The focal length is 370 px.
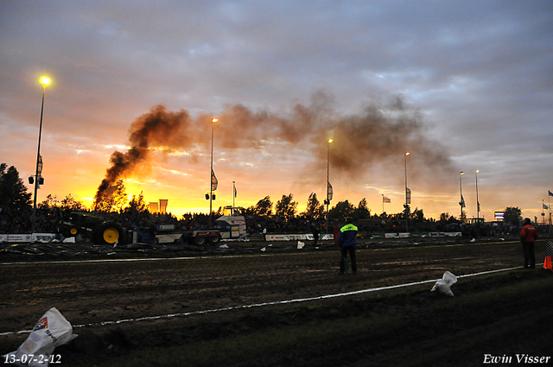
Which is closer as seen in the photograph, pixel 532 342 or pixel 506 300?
pixel 532 342

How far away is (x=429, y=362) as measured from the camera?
403cm

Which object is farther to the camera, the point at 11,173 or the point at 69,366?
the point at 11,173

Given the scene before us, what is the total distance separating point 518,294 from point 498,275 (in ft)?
8.68

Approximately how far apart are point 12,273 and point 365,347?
10.2 m

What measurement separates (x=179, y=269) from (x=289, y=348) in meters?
7.90

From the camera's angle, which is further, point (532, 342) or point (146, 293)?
point (146, 293)

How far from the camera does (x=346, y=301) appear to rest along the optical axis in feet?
22.3

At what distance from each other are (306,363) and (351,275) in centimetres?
707

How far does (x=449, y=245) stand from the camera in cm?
2833

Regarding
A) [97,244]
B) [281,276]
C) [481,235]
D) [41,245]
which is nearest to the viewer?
[281,276]

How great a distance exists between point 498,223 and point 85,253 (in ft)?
237

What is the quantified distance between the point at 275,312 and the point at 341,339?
1497 millimetres

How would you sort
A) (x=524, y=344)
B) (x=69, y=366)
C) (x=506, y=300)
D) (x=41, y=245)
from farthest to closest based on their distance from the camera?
(x=41, y=245) → (x=506, y=300) → (x=524, y=344) → (x=69, y=366)

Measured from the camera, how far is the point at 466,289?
8.20m

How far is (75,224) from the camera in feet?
77.0

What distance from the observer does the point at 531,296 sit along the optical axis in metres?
7.56

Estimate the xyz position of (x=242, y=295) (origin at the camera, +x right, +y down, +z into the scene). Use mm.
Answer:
(-696, 2292, 7570)

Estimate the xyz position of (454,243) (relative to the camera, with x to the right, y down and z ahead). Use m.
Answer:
(14.39, 4.90, 30.06)

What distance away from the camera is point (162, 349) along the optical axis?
4305 mm

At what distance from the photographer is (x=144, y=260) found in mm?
14594

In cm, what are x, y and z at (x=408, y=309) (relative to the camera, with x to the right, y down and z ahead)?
(226, 217, 638)

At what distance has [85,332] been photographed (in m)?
4.85
